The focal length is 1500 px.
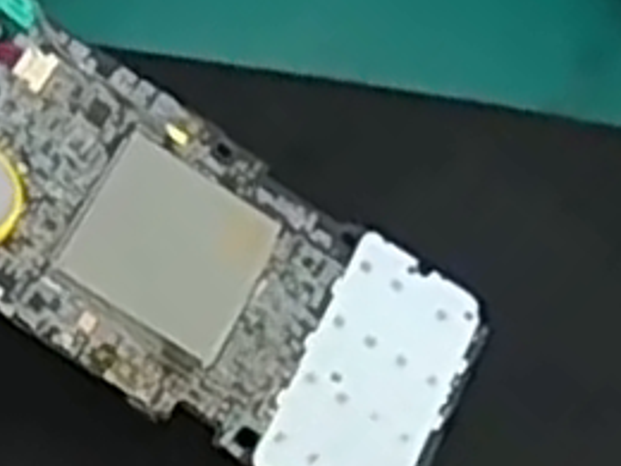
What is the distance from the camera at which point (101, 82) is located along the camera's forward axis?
33.8cm

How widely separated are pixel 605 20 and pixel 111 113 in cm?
16.8

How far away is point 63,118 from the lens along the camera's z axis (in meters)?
0.33

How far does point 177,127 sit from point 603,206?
111mm

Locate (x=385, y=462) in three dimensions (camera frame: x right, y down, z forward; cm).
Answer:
(1.6, 5.0, 33.1)

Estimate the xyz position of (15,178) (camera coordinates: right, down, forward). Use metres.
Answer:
(-0.063, -0.012, 0.320)

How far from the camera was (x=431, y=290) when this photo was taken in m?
0.35

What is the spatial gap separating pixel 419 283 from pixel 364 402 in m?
0.03

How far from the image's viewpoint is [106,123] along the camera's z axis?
335 millimetres

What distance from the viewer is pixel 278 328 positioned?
335 millimetres

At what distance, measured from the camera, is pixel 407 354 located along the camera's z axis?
345 mm

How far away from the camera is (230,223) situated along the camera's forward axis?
1.118ft

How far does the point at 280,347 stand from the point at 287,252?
0.02 meters

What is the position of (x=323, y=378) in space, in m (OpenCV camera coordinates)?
(0.003, 0.032, 0.335)

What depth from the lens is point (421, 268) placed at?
354mm

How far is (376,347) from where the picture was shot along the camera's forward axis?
34.3 cm
